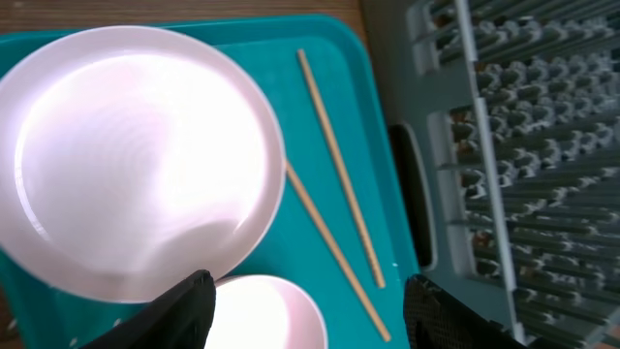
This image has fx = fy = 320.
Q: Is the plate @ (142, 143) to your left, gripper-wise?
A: yes
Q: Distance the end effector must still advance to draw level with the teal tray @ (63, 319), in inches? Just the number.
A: 2.8
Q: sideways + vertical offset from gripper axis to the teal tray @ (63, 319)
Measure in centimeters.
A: left 16.2 / down 10.3
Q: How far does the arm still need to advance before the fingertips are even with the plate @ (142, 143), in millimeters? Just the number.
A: 142
